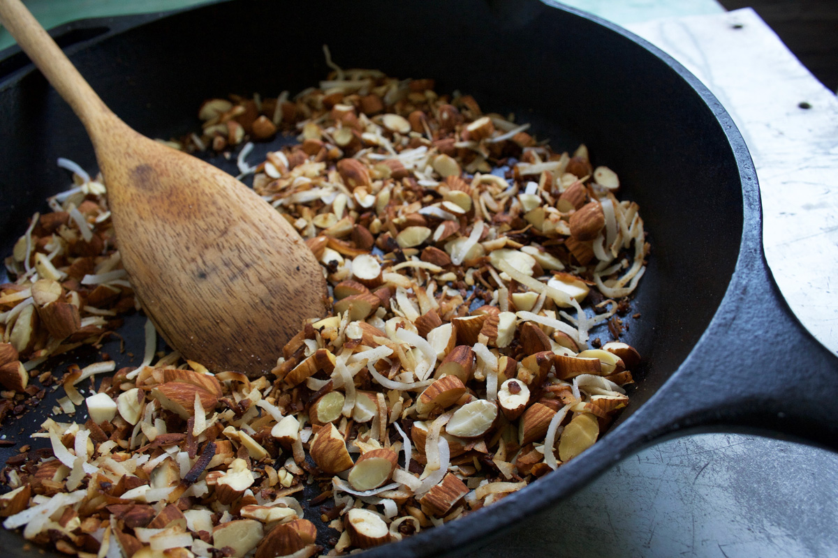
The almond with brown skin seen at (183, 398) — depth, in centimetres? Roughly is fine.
Its depth is about 19 centimetres.
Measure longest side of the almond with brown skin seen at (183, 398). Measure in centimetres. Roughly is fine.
I'd guess 2 centimetres.
